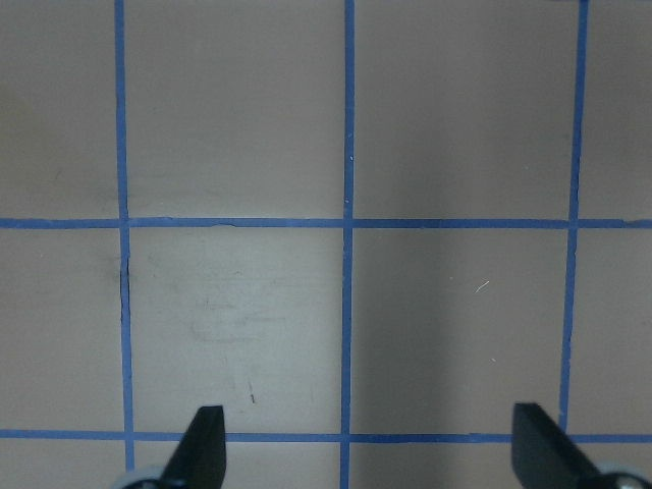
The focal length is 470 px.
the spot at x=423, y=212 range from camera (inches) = 19.9
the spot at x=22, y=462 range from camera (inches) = 20.8
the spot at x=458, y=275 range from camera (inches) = 20.1
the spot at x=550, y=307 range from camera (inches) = 20.1
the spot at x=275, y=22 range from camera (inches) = 19.3
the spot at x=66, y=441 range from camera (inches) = 20.7
